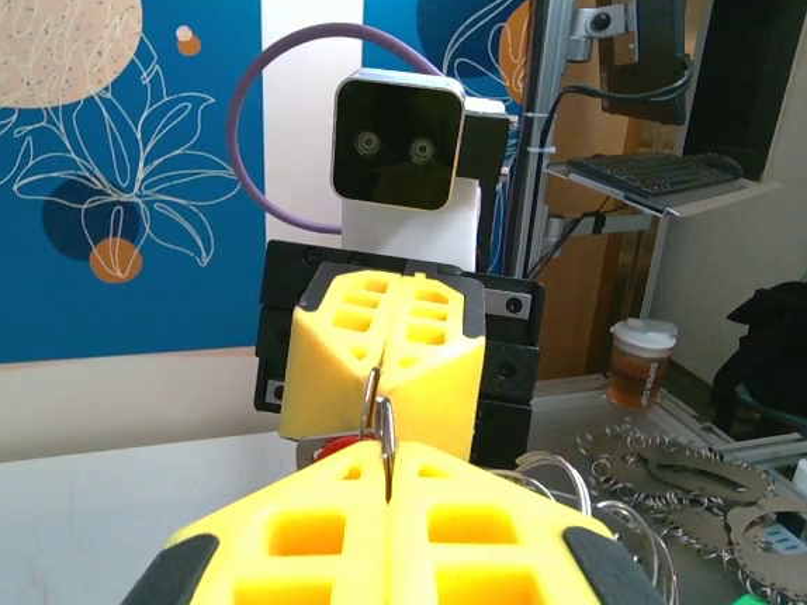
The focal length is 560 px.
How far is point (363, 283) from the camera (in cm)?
16.9
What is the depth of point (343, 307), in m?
0.150
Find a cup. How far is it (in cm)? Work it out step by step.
Pixel: (641, 341)
Opposite edges: (638, 409), (644, 319)
Size in pixels = sqrt((644 - 638)^2 + (409 - 319)^2) = 90 px
Actual size ≈ 14.6 cm
Depth = focal length * actual size / size in pixels = 560 * 14.6 / 90 = 90.8 cm
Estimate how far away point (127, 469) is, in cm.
71.0
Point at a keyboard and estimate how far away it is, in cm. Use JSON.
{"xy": [651, 175], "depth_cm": 74.5}
